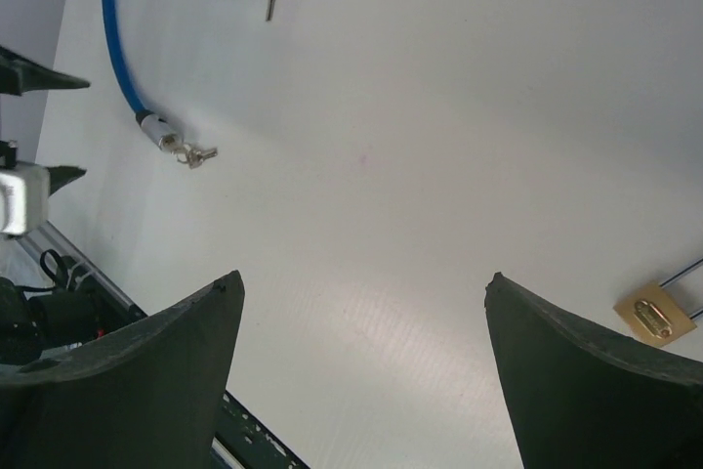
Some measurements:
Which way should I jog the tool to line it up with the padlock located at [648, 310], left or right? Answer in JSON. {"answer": "right"}
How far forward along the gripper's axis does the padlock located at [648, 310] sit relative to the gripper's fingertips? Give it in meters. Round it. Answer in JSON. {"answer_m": 0.03}
